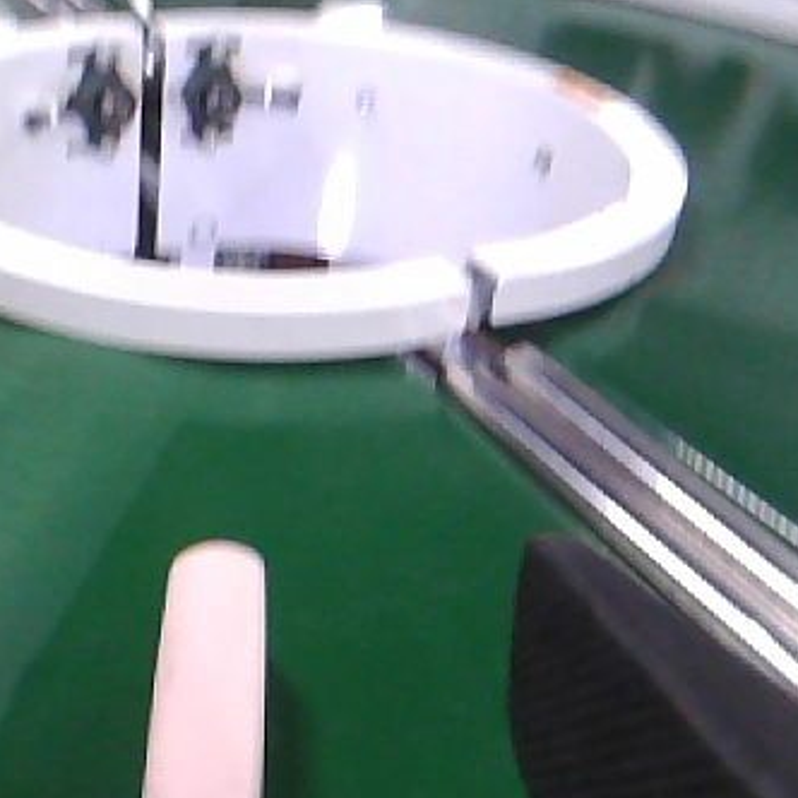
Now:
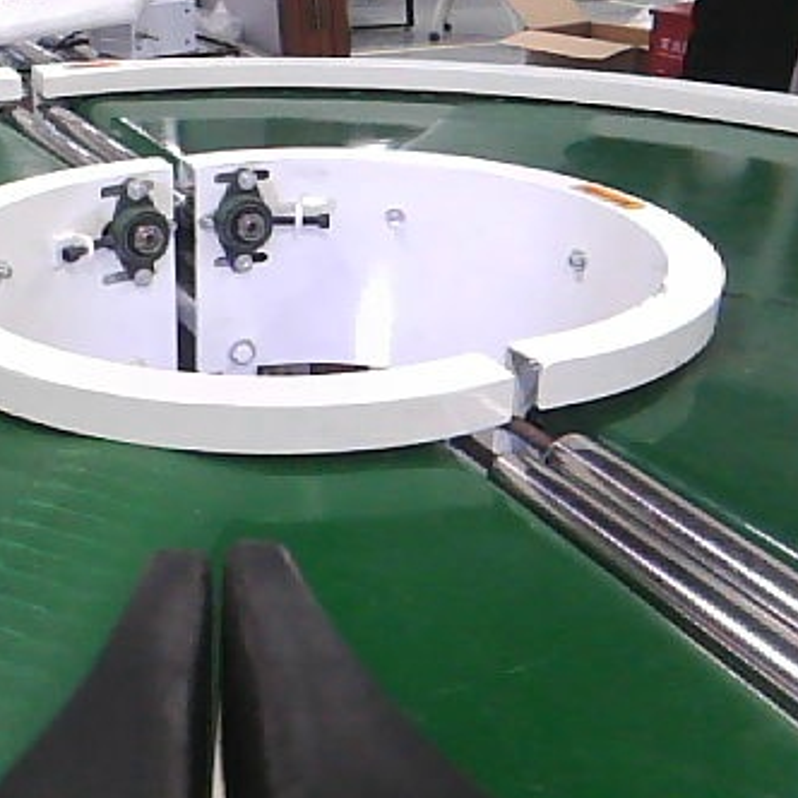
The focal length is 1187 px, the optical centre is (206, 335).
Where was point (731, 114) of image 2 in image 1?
[709, 15]
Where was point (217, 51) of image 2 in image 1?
out of view
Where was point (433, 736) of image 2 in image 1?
[365, 649]
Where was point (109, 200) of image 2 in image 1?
[75, 69]
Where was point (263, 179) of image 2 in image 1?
[234, 54]
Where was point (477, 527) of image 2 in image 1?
[422, 440]
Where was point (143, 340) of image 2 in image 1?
[104, 217]
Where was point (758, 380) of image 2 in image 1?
[708, 299]
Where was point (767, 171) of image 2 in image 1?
[739, 70]
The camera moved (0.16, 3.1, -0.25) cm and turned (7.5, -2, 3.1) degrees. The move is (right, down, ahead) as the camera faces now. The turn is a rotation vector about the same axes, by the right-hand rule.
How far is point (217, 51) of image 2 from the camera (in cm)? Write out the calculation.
Same point in image 1: out of view, so can't triangulate
Depth by eye ≈ 218.7 cm
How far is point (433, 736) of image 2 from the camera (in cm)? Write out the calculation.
Same point in image 1: (365, 649)
Lens distortion: small
Corrected for the turn = (365, 649) rotated by (-7.5, 2, -3.1) degrees = (438, 814)
Shift in y = 814 − 736 = 78 px
Pixels from centre = 814 − 335 = 479 px
Depth = (focal length × move down − pixels from centre × move ahead) ÷ shift = (1187 × 3.1 − 479 × (-0.25)) ÷ 78 = (3679.7 − (-119.75)) ÷ 78 = 3799.45 ÷ 78 = 48.7 cm
